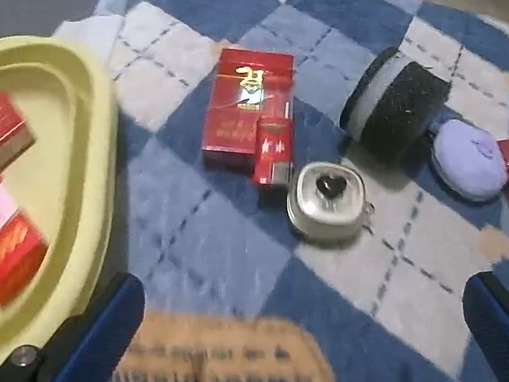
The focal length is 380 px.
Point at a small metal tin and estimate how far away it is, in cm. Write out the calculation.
Pixel: (328, 207)
Edge pixels: (287, 202), (367, 202)
Apparent size = 367 - 287 = 80 px
Physical size: about 4.7 cm
Distance from the camera = focal length * physical size / apparent size = 380 * 4.7 / 80 = 22.3 cm
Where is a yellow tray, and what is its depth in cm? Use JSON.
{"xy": [61, 101], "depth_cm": 23.7}
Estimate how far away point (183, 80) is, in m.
0.285
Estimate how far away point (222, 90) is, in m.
0.253
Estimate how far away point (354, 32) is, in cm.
35.0
